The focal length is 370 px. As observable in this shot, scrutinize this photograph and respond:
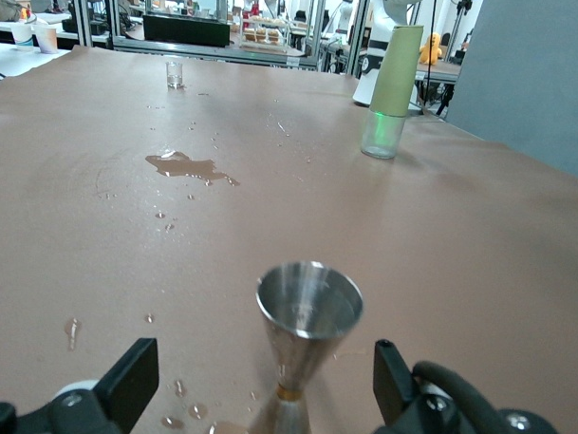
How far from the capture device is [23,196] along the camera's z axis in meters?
0.430

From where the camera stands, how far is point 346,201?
528mm

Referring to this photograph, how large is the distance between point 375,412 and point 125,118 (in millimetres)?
719

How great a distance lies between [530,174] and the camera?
0.754 meters

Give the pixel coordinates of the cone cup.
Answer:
[308, 316]

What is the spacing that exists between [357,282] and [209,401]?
18.5 cm

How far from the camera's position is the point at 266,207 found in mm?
482

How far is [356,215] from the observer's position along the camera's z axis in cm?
49.6

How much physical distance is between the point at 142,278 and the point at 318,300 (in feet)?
0.698

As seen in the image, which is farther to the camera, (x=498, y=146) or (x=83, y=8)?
(x=83, y=8)

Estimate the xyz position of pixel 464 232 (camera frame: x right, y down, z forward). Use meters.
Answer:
(0.236, 0.020, 0.492)

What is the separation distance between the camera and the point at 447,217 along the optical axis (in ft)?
1.720

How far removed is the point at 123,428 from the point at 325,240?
0.327 meters

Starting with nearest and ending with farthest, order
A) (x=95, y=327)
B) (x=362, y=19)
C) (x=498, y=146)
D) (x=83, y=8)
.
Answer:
1. (x=95, y=327)
2. (x=498, y=146)
3. (x=83, y=8)
4. (x=362, y=19)

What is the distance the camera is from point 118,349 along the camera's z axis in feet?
0.861

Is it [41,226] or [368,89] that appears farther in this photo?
[368,89]

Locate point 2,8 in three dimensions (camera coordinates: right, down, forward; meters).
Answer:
(-1.532, -1.116, 1.974)

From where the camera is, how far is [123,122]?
71.6 centimetres
